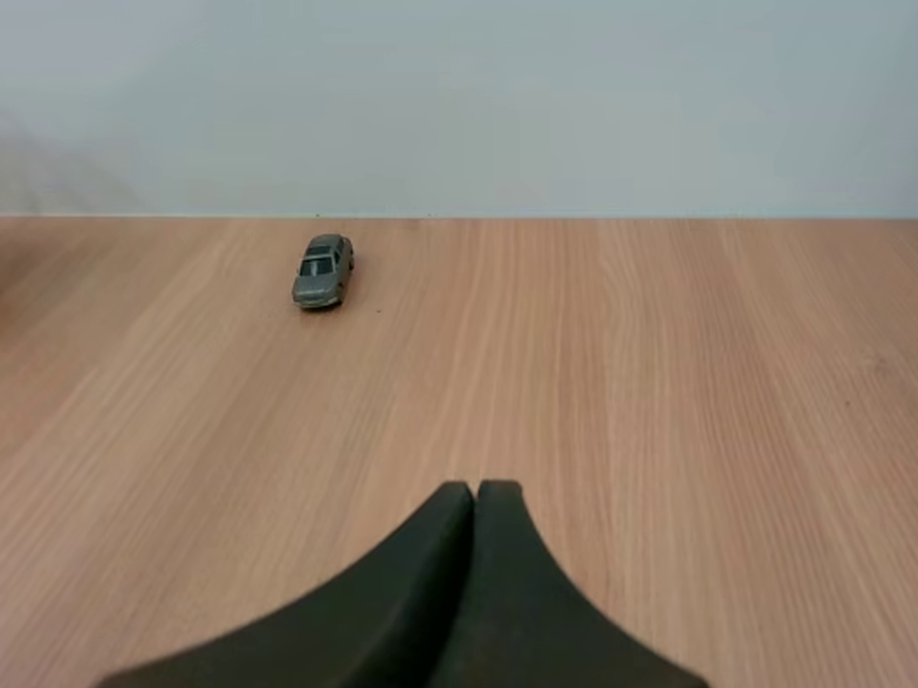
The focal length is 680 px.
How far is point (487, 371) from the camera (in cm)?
34.8
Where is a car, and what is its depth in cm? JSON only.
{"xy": [327, 266], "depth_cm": 39.7}
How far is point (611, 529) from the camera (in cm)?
26.6
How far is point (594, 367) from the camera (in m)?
0.349
